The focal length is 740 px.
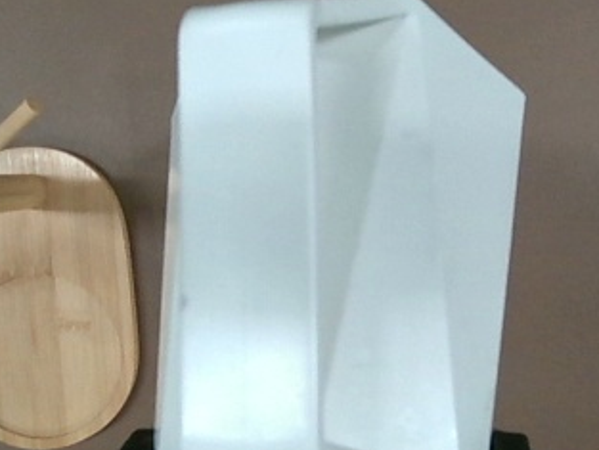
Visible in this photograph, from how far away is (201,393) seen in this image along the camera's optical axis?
0.136 meters

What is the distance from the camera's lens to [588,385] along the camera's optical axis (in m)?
0.543

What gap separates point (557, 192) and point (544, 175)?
0.016m

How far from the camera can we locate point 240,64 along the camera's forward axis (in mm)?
133

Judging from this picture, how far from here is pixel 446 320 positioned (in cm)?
14.5

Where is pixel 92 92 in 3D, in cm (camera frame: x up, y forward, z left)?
(9.5, 54.9, 14.7)

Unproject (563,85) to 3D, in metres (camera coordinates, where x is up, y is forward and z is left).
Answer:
(0.103, 0.528, -0.195)

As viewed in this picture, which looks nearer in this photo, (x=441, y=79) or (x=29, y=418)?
(x=441, y=79)

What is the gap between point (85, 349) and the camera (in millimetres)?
555

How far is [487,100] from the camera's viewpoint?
0.153 m

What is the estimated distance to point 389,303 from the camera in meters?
0.147

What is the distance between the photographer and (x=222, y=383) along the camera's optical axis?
135mm

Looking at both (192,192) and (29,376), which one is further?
(29,376)

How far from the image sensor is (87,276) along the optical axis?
550 mm

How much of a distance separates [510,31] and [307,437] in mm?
462

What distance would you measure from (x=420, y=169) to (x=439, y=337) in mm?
34

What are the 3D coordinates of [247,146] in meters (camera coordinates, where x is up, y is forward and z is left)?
(0.014, 0.134, 0.009)

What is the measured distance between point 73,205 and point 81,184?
0.053ft

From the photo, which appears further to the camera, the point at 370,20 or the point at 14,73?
the point at 14,73

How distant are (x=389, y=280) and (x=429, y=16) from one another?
52mm

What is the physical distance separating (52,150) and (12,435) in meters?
0.210
